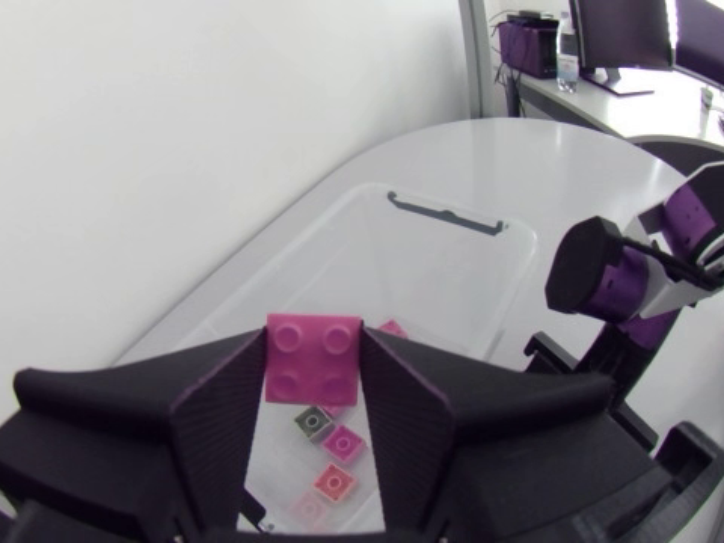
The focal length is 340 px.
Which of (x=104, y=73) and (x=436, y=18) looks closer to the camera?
(x=104, y=73)

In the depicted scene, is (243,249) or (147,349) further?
(243,249)

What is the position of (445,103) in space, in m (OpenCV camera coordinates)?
(0.330, -0.612, 1.137)

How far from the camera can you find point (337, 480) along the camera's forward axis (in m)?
0.284

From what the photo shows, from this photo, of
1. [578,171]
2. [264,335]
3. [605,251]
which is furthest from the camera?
[578,171]

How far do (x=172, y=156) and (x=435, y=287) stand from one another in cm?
41.6

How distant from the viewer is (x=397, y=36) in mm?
784

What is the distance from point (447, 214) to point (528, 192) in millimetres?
357

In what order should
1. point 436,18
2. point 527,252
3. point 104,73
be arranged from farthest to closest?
1. point 436,18
2. point 104,73
3. point 527,252

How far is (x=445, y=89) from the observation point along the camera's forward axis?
1.105 metres

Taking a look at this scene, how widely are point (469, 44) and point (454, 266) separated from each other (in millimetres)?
696

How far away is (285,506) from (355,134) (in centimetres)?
75.6

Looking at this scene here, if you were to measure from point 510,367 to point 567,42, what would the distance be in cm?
107.1

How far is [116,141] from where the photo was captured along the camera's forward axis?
0.354 metres

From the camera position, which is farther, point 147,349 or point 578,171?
point 578,171

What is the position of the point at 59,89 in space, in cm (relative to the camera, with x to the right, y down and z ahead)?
(-37.1, -22.5, 25.4)

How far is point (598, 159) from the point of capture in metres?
0.610

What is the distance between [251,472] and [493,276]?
32.8 centimetres

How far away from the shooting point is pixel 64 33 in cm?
22.2

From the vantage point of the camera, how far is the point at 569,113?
93.7 cm

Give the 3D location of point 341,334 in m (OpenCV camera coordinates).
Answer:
(-0.006, 0.019, 0.104)

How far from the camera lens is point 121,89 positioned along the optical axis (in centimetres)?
32.8

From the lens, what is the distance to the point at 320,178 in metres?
0.731
